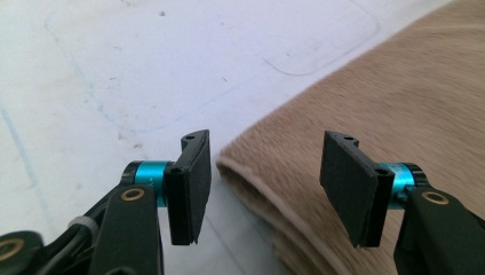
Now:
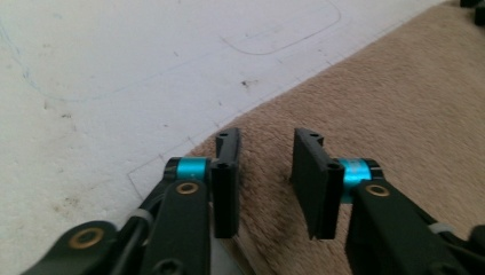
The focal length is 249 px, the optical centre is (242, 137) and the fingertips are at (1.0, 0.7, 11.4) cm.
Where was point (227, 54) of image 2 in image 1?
[271, 76]
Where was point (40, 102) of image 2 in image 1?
[115, 134]
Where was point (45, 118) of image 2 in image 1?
[121, 149]
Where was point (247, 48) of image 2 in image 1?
[290, 69]
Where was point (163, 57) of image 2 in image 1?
[213, 84]
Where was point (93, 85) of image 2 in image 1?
[156, 115]
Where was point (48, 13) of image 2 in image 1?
[110, 46]
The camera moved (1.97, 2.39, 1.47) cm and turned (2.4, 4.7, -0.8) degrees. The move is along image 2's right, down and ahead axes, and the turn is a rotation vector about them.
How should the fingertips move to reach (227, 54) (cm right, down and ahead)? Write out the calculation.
In image 1: (271, 76)
Lens distortion: small
Corrected for the turn = (271, 76) rotated by (-2.4, -4.7, 0.8) degrees = (251, 88)
Parallax in y = 88 - 54 = 34 px
Pixels from centre = 88 - 137 = -49 px
Depth = (focal length × move down - pixels from centre × move ahead) / parallax = (249 × 2.39 - (-49) × 1.47) / 34 = (595.11 - (-72.03)) / 34 = 667.14 / 34 = 19.6 cm
Right of the camera = (x - centre x) × depth / focal length = (227 - 242) × 19.6 / 249 = -1.2 cm
Down from the camera = (y - centre y) × depth / focal length = (54 - 137) × 19.6 / 249 = -6.5 cm
Offset = (right, down, depth) - fingertips = (-1.2, -6.5, 19.6) - (1.0, 0.7, 11.4) = (-2.2, -7.2, 8.2) cm
Would closing now pinch that exact spot? no
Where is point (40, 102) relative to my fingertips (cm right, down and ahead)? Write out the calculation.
In image 1: (115, 134)
Lens distortion: small
Corrected for the turn = (115, 134) rotated by (-2.4, -4.7, 0.8) degrees = (88, 143)
Parallax in x = 88 - 40 = 48 px
Pixels from centre = 88 - 242 = -154 px
Depth = (focal length × move right - pixels from centre × move ahead) / parallax = (249 × 1.97 - (-154) × 1.47) / 48 = (490.53 - (-226.38)) / 48 = 716.91 / 48 = 14.9 cm
Right of the camera = (x - centre x) × depth / focal length = (40 - 242) × 14.9 / 249 = -12.1 cm
Down from the camera = (y - centre y) × depth / focal length = (102 - 137) × 14.9 / 249 = -2.1 cm
Offset = (right, down, depth) - fingertips = (-12.1, -2.1, 14.9) - (1.0, 0.7, 11.4) = (-13.1, -2.8, 3.5) cm
Would closing now pinch that exact spot? no
